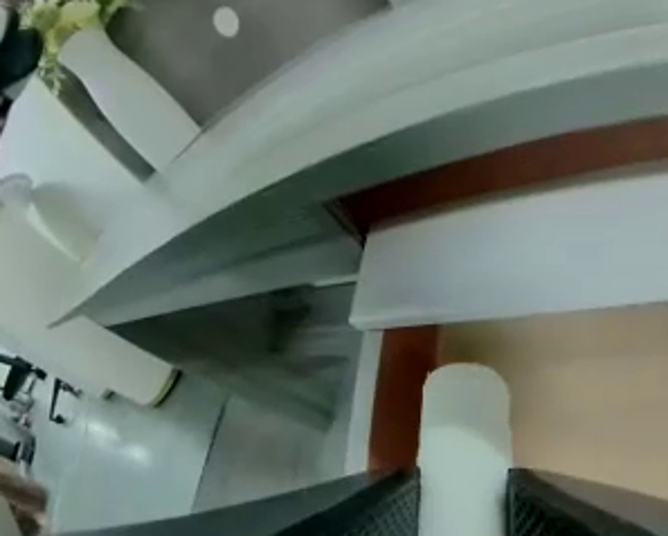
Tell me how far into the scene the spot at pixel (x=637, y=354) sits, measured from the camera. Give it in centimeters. Around 12.7cm.
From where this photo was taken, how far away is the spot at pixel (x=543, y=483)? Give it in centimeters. The camera is 6.9cm from the spot at pixel (x=543, y=483).
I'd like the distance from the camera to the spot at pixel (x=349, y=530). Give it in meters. Roughly 0.064m.
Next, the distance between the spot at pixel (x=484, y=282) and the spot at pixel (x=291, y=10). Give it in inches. Approximately 18.9in.
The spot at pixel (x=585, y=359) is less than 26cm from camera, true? Yep
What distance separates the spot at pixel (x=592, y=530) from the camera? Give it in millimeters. Roughly 41mm.
